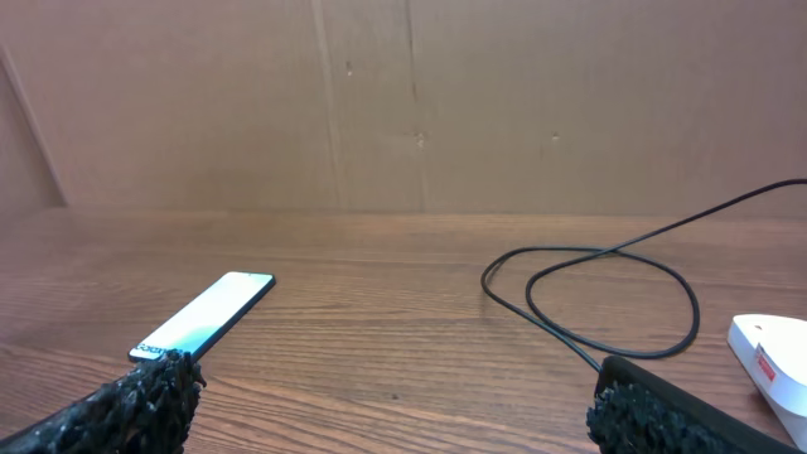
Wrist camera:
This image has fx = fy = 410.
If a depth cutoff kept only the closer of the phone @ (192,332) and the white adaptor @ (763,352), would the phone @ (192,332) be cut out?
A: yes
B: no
A
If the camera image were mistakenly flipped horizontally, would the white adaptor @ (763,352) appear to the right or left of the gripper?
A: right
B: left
B
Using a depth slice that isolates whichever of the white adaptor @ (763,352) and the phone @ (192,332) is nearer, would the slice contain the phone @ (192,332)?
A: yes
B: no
B
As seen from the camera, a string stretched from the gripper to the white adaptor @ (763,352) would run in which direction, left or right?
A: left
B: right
B
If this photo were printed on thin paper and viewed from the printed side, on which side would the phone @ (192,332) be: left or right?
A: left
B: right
A
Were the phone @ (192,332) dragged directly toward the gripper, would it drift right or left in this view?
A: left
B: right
B
